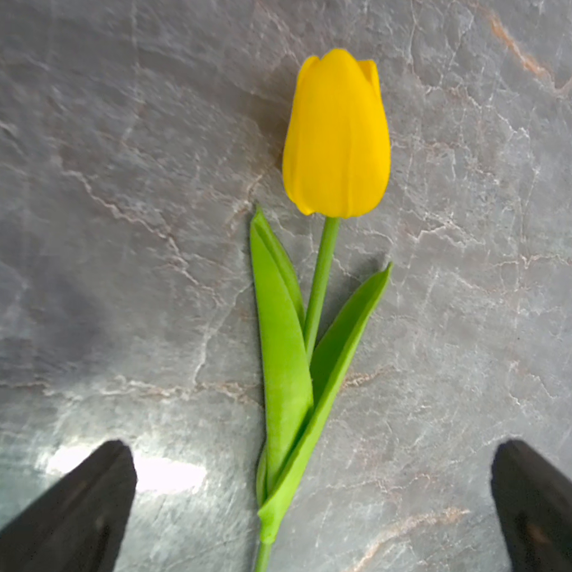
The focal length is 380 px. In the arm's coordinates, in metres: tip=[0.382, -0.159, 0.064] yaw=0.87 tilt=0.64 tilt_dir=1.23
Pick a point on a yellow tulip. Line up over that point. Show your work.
Yellow tulip: at (337, 152)
Spot straight below the gripper: (229, 370)
Offset right in the image ≈ 0.023 m
Offset up in the image ≈ 0.070 m
Image right, in the arm's axes = (cos(yaw), sin(yaw)) = (cos(0.87), sin(0.87)) = (0.645, 0.764)
Image up, in the arm's axes = (-sin(yaw), cos(yaw)) = (-0.764, 0.645)
Move = offset right × image right + offset up × image up = 0.023 × (0.645, 0.764) + 0.070 × (-0.764, 0.645) = (-0.039, 0.063) m
Goal = tip + move = (0.382, -0.159) + (-0.039, 0.063) = (0.343, -0.096) m
Length of the move = √((-0.039)² + 0.063²) = 0.074 m
Lined up to begin with (within 0.02 m)? 0.074 ≥ 0.02, so no
